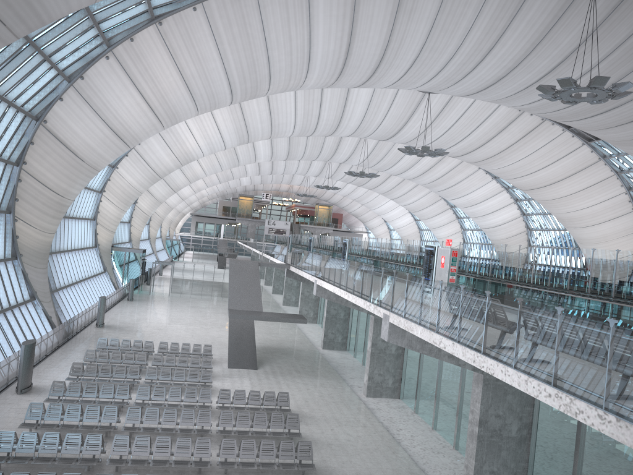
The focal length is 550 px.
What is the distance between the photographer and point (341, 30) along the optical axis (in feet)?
87.6

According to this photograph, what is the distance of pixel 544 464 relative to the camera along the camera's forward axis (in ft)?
46.4

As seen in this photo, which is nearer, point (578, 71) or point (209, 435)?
point (209, 435)

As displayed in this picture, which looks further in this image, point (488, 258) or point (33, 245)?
point (33, 245)

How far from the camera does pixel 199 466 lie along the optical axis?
1437cm

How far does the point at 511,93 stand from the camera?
3392 cm

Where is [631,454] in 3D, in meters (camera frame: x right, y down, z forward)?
(6.54, 4.50, 11.39)

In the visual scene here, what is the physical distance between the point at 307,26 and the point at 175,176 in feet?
131

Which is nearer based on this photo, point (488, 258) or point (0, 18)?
point (0, 18)

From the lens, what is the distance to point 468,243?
23.7 metres

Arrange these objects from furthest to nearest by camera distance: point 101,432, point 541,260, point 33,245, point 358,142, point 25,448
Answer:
point 358,142
point 33,245
point 541,260
point 101,432
point 25,448

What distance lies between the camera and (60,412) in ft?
54.2

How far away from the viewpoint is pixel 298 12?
25131 mm

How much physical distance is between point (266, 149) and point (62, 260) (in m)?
32.8

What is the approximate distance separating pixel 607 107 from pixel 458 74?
381 inches

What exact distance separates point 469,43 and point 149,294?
1414 inches

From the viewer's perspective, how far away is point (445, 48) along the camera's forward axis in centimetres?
2883

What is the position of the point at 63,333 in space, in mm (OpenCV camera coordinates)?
(-13095, 4953, 28428)

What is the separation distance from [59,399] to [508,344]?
1573 cm

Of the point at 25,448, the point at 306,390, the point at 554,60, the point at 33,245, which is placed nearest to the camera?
the point at 25,448

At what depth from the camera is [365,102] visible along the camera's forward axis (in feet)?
147

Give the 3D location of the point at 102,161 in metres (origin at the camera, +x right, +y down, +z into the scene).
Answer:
(-11.29, -4.04, 28.98)

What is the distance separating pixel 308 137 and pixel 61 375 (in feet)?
147
